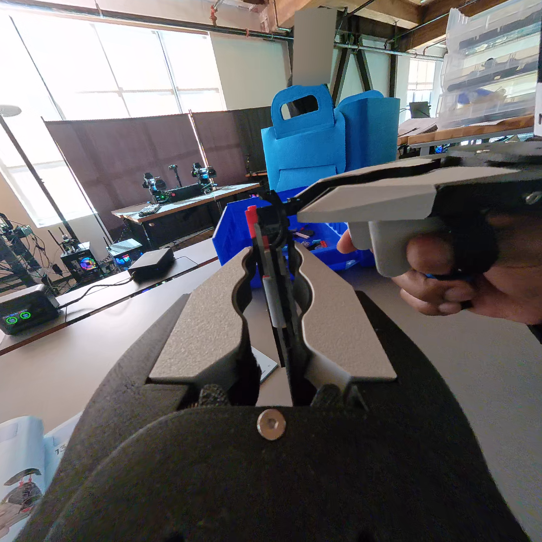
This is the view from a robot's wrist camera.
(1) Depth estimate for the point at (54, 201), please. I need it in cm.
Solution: It's about 269.9 centimeters away.
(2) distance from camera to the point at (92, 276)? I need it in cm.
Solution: 240.9 centimeters from the camera.
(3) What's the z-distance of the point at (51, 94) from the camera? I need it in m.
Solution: Around 2.674 meters.
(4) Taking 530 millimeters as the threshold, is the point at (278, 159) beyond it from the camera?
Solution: Yes.
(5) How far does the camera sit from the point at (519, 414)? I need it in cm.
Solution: That's 16.6 centimeters.
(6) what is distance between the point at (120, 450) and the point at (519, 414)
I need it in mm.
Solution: approx 253 millimeters
